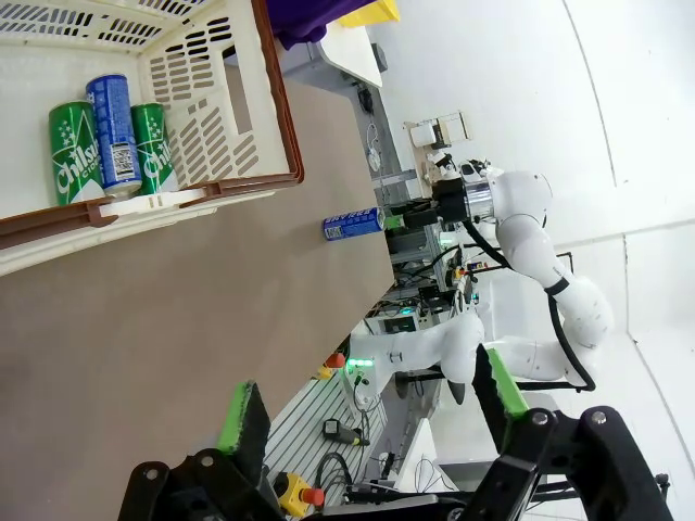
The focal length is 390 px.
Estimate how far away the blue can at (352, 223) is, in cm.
84.4
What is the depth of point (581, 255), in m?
3.884
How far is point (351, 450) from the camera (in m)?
1.071
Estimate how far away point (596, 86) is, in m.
3.234
